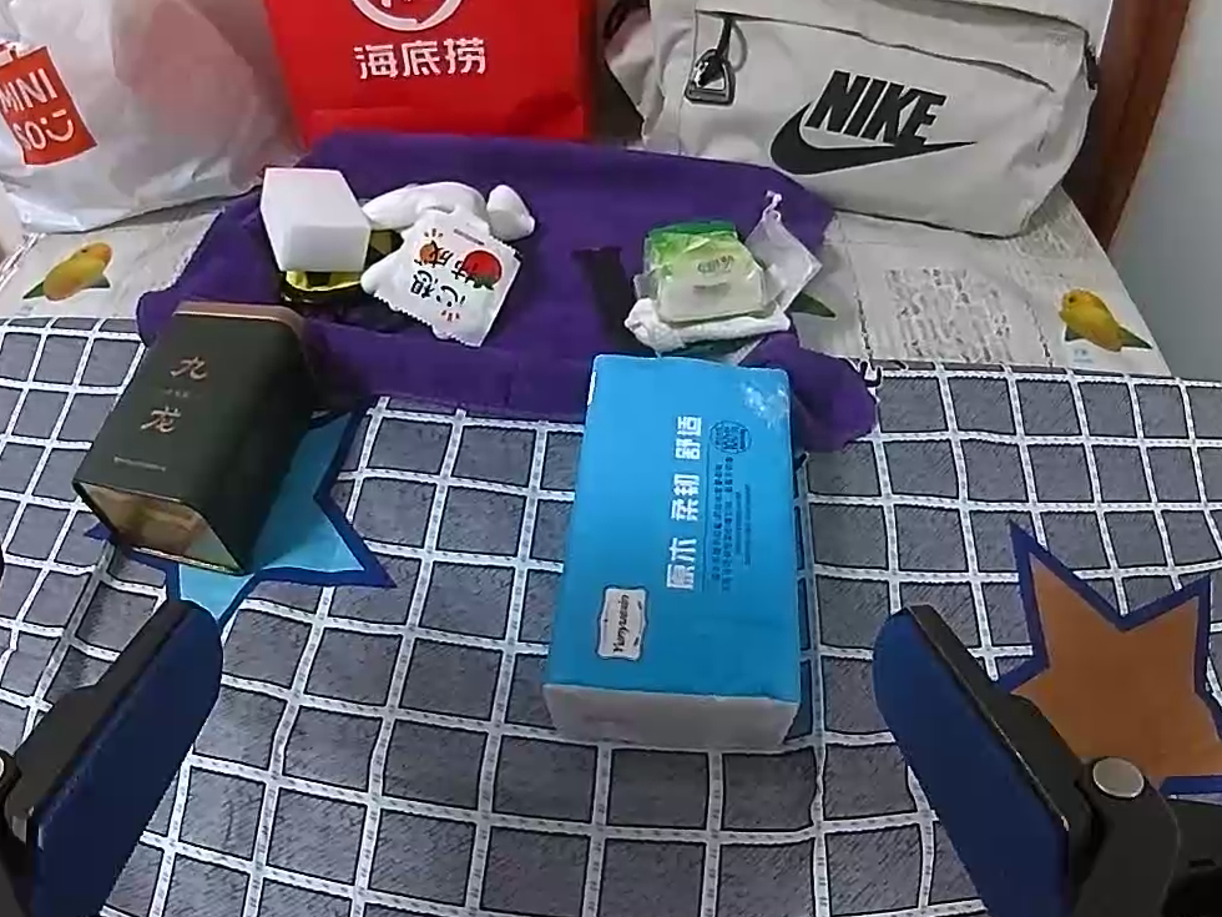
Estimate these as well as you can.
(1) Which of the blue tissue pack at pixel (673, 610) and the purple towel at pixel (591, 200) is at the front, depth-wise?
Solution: the blue tissue pack
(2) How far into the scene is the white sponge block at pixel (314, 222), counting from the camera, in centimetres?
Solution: 40.4 cm
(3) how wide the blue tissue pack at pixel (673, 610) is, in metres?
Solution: 0.085 m
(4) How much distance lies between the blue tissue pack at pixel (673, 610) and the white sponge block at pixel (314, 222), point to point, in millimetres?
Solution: 283 mm
